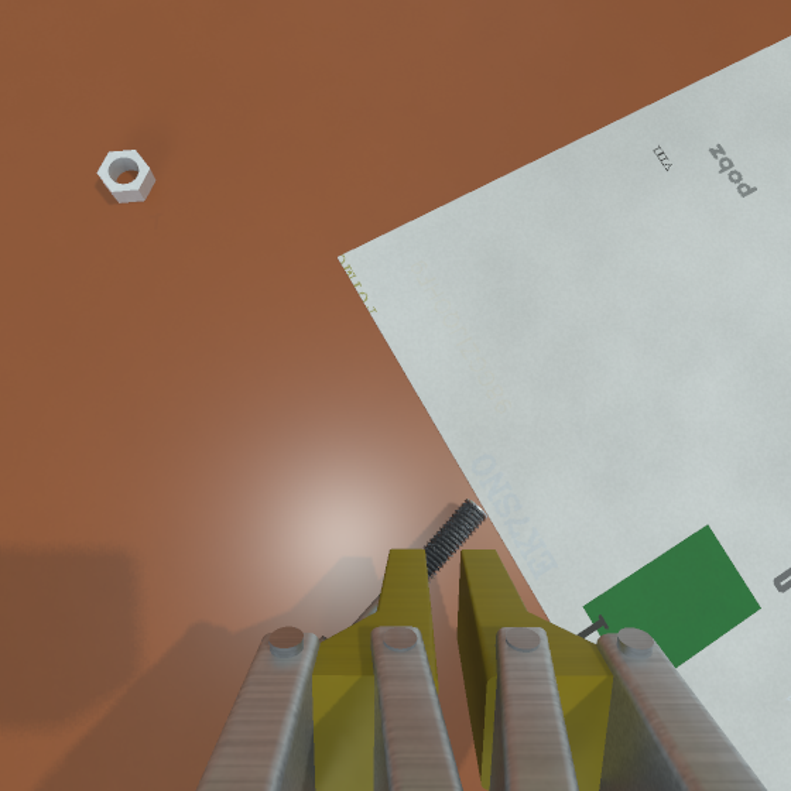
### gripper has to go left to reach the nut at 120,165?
yep

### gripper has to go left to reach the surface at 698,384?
nope

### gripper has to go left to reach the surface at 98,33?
yep

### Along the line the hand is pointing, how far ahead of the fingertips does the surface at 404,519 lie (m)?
0.020 m

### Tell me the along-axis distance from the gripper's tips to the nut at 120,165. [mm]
49 mm

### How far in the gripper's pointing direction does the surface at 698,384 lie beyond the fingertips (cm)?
3.9 cm

